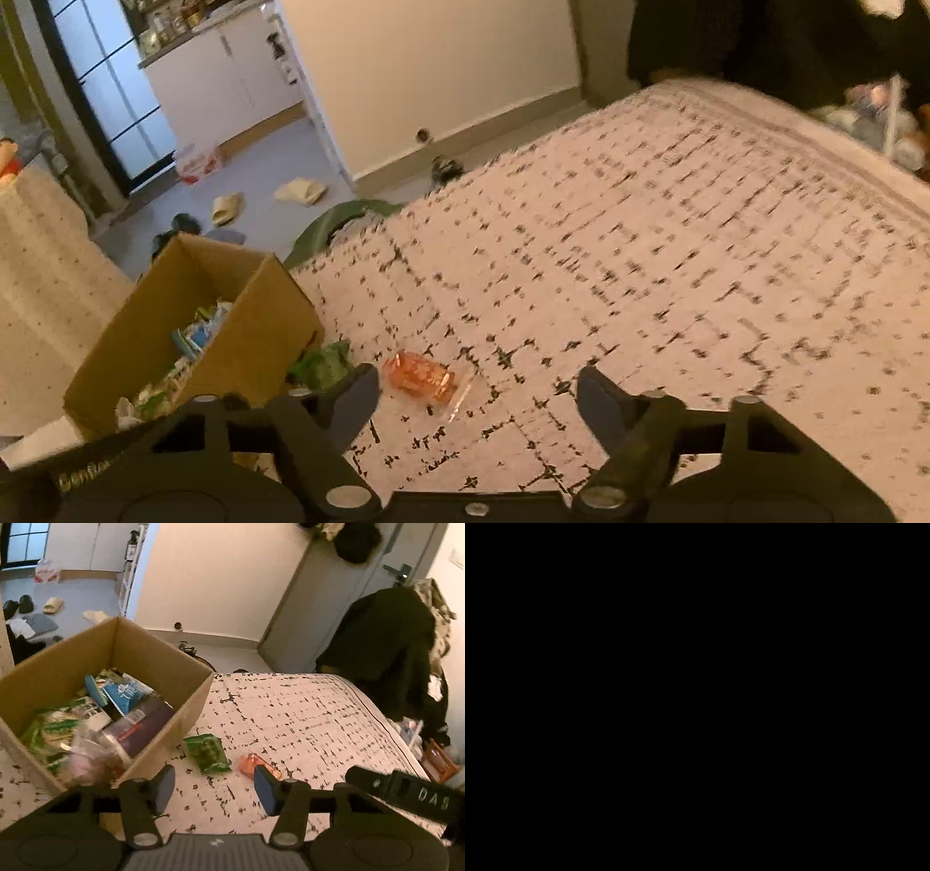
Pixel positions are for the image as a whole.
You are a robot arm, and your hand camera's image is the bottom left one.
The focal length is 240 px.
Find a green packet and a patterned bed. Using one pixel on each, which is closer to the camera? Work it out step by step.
Green packet: pixel (207, 753), depth ~ 26.2 cm
Patterned bed: pixel (298, 723), depth ~ 40.3 cm
Compare the depths: 26.2 < 40.3
Answer: green packet
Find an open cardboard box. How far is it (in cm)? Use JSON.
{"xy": [167, 732], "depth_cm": 18.5}
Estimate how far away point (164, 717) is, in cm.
26.1
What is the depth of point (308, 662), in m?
1.321
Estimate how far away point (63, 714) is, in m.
0.201
